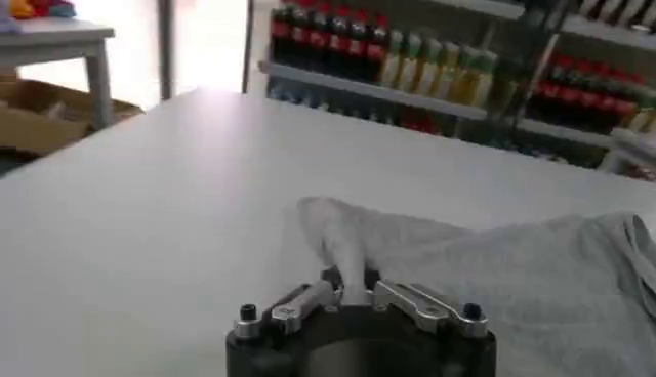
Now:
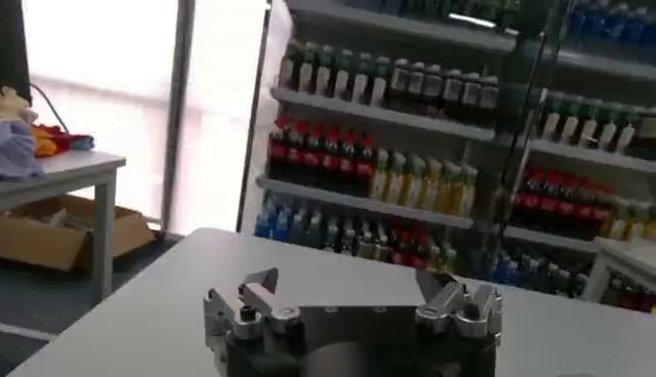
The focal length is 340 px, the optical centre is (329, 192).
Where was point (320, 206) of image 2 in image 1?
[326, 94]
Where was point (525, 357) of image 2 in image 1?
[537, 205]
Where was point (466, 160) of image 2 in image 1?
[487, 44]
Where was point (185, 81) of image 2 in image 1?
out of view
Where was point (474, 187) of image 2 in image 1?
[492, 75]
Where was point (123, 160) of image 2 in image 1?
[111, 30]
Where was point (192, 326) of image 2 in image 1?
[199, 158]
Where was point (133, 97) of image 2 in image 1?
out of view
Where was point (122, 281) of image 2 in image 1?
hidden
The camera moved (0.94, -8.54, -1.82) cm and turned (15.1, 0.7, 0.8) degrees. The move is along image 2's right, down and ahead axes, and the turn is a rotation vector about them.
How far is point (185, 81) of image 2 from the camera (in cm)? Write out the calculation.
Match in image 1: out of view, so can't triangulate
Depth ≈ 192.2 cm
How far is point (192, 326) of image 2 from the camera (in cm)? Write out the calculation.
Match in image 1: (199, 158)
Lens distortion: small
Without the rotation = (199, 158) rotated by (-15.1, -0.7, -0.8) degrees = (193, 250)
Shift in y = 250 − 326 = -76 px
Pixels from centre = 250 − 192 = 58 px
Depth = (focal length × move down − pixels from centre × move ahead) ÷ shift = (340 × (-8.54) − 58 × (-1.82)) ÷ (-76) = (-2903.6 − (-105.56)) ÷ (-76) = -2798.04 ÷ (-76) = 36.8 cm
